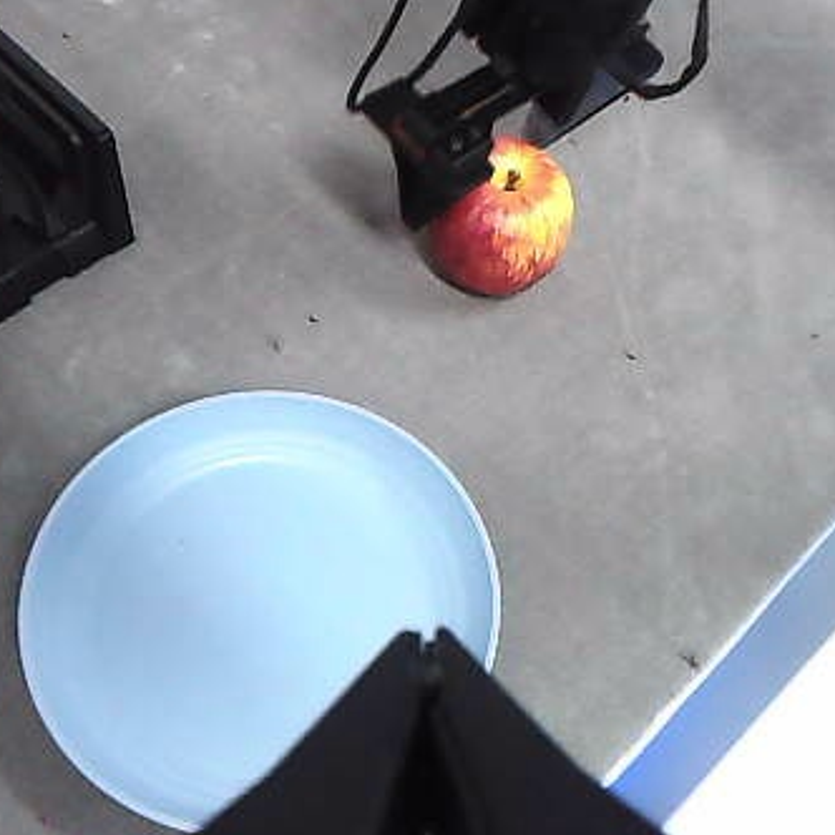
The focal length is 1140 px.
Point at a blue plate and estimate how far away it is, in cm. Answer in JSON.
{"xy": [245, 547], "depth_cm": 51.0}
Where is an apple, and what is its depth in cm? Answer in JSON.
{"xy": [496, 240], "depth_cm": 56.2}
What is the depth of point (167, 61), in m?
0.65
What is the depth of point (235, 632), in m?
0.49
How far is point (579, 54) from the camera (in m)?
0.49
